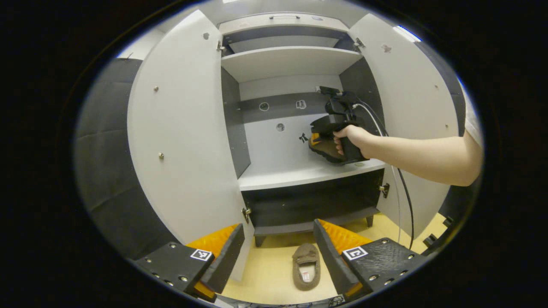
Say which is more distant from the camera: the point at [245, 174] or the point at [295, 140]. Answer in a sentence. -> Between the point at [295, 140] and the point at [245, 174], the one that lies farther from the camera is the point at [295, 140].
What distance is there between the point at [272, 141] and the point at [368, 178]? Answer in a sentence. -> The Euclidean distance from the point at [272, 141] to the point at [368, 178] measures 43.7 centimeters.
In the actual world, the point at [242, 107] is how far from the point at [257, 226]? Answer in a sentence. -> The distance of the point at [242, 107] from the point at [257, 226] is about 54.6 centimeters.
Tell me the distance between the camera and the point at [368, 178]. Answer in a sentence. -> The z-distance from the camera to the point at [368, 178] is 43.7 centimeters.
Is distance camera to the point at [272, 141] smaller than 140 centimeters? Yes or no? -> yes
